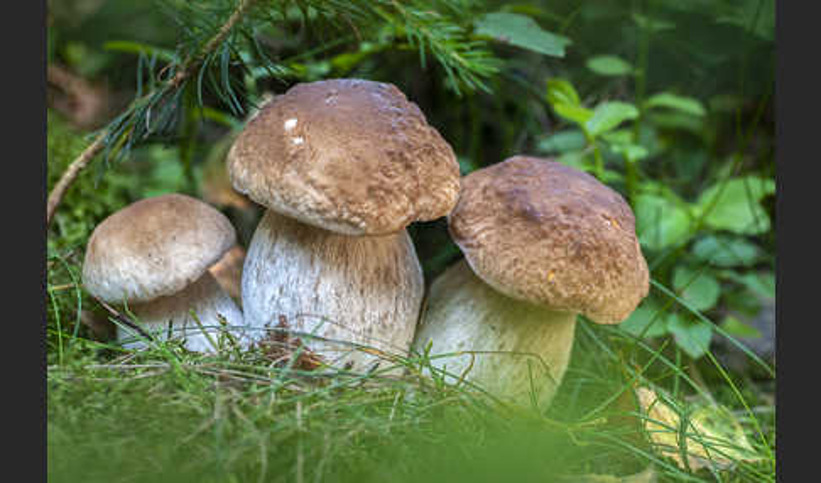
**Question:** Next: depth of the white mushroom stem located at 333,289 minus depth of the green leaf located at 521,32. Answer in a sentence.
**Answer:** My estimate is -56 mm.

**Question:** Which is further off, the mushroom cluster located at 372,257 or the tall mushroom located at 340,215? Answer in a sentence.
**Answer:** The mushroom cluster is more distant.

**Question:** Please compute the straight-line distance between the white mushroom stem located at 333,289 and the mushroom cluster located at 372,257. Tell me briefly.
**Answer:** Looks like 25 mm.

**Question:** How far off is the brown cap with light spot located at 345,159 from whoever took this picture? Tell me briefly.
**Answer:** Maybe 312 mm.

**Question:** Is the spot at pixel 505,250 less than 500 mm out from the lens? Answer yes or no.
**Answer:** Yes

